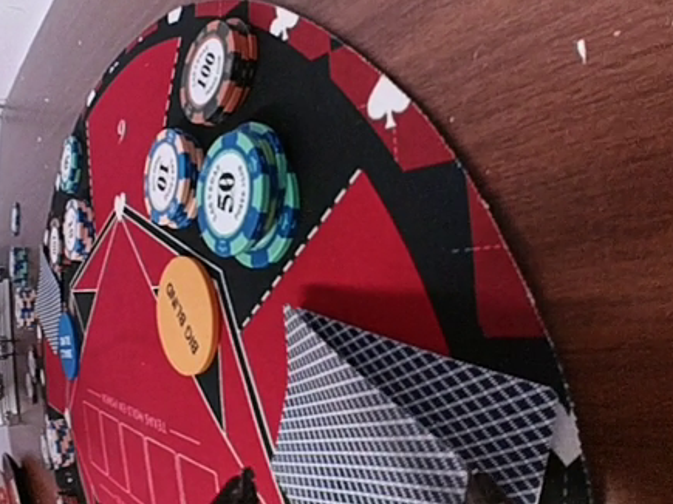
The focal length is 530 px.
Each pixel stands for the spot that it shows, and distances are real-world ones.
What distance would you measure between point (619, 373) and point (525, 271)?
30 millimetres

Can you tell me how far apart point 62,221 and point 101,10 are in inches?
6.26

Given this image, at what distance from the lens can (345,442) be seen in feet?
0.43

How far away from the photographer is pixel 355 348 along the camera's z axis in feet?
0.45

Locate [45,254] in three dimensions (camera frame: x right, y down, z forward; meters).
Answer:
(-0.244, 0.005, 0.396)

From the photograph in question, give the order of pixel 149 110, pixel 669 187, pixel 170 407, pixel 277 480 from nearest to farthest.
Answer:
pixel 669 187
pixel 277 480
pixel 170 407
pixel 149 110

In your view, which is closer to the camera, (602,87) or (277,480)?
(602,87)

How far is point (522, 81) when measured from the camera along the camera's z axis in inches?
4.25

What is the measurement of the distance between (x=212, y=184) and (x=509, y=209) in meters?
0.10

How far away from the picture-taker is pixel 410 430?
11.6cm

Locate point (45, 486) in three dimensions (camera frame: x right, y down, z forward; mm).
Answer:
(-321, 262, 482)

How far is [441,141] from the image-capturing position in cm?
12.1

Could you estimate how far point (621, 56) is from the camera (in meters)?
0.09

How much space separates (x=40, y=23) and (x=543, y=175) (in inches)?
27.24

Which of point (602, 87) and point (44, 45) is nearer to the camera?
point (602, 87)

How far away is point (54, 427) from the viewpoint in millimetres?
363

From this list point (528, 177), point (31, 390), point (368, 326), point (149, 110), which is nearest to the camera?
point (528, 177)

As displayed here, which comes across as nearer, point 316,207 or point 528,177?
point 528,177

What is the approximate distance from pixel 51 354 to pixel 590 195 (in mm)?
428

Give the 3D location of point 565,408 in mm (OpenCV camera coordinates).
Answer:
(47, 33, 98)

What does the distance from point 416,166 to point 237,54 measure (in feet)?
0.28

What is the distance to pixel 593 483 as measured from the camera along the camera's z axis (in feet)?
0.31

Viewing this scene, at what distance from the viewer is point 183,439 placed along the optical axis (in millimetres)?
216
